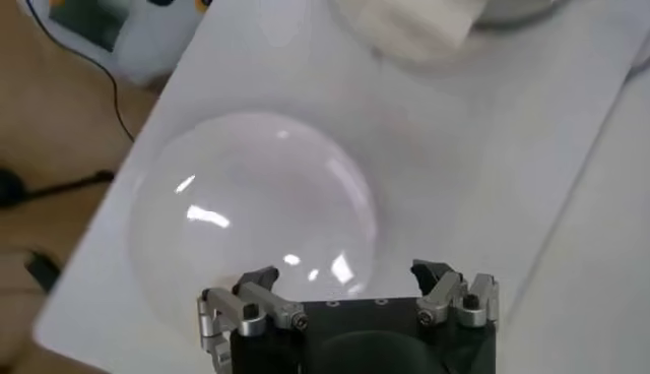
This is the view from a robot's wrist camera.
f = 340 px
Please report the distance between the lens and the surface at (546, 129).
A) 0.525 m
B) 0.879 m
A
Please report the distance between the lens and the surface at (524, 97).
A) 0.515 m
B) 1.113 m
A
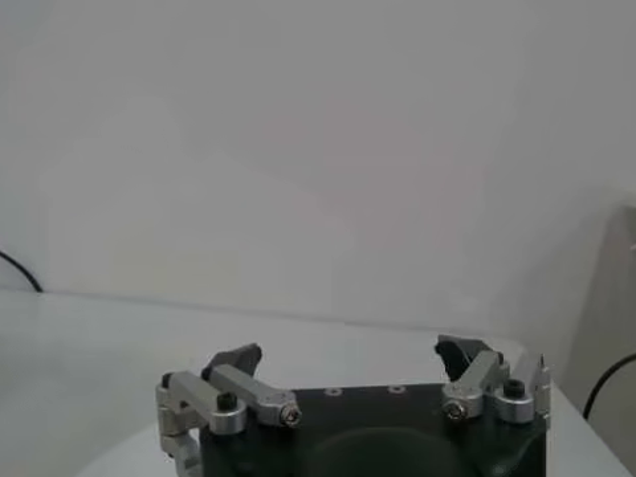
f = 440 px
Please report the distance between the lens and the surface at (231, 44).
A) 0.574 m
B) 0.912 m
A
Please report the distance between the lens and the surface at (402, 105).
A) 0.940 m
B) 1.572 m
C) 0.562 m
C
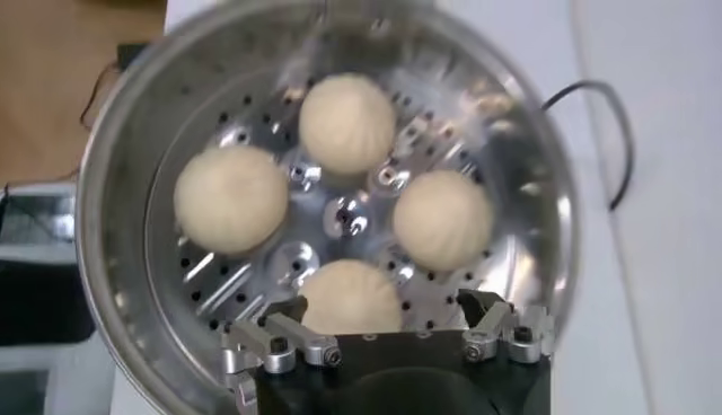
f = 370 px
Please report the distance between the lens and the surface at (403, 86).
A) 0.610 m
B) 0.327 m
C) 0.175 m
B
Please report the distance between the lens and the surface at (197, 338).
A) 0.248 m
B) 0.477 m
C) 0.917 m
A
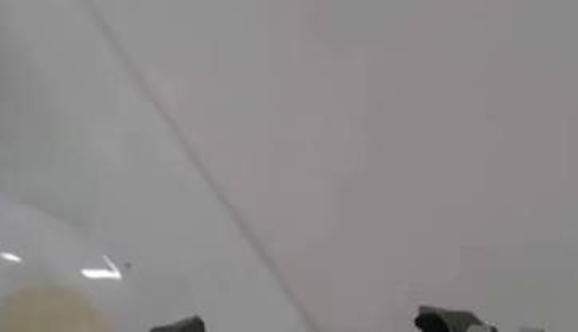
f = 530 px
Please report the distance between the lens and the surface at (350, 45).
A) 0.573 m
B) 0.924 m
A
Please report the distance between the lens and the surface at (43, 179).
A) 0.994 m
B) 0.470 m
B
